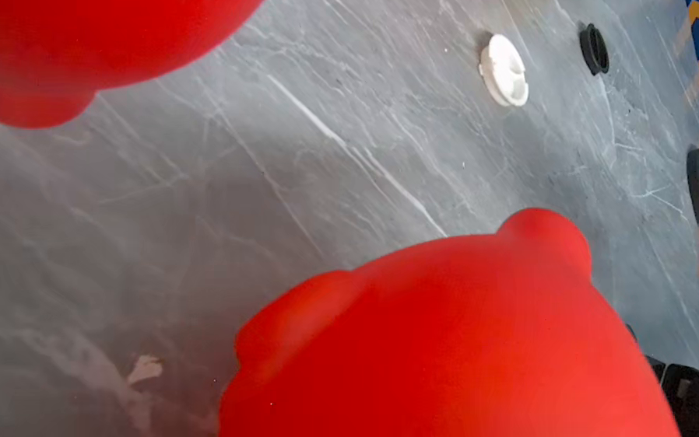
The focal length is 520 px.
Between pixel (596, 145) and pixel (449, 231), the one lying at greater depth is pixel (596, 145).
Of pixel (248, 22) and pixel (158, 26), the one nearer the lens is pixel (158, 26).
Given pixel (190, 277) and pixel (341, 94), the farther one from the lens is pixel (341, 94).
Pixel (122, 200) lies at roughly 5.7 inches from the camera.
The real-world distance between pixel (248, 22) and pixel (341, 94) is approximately 1.4 inches.
